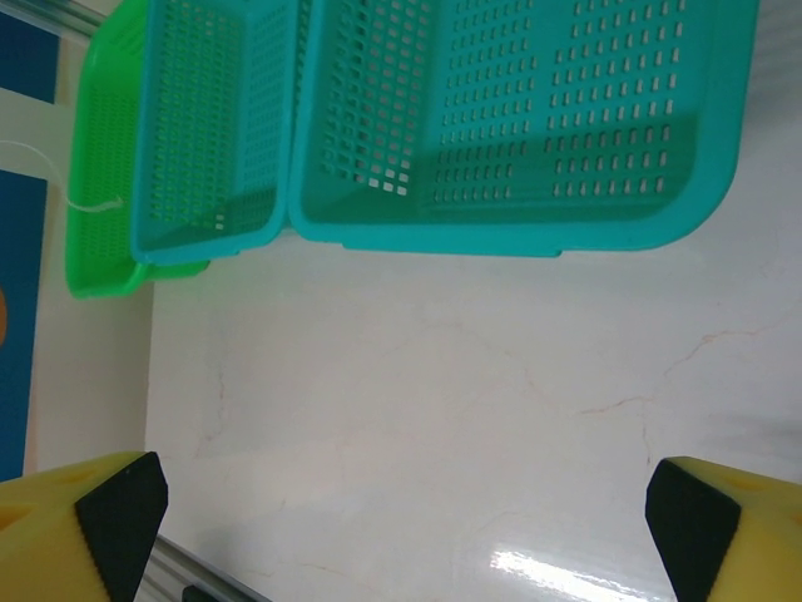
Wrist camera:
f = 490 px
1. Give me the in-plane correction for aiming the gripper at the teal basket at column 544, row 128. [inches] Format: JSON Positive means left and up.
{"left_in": -3.7, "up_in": 1.1}
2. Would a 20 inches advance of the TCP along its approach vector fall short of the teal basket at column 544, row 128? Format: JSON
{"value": false}
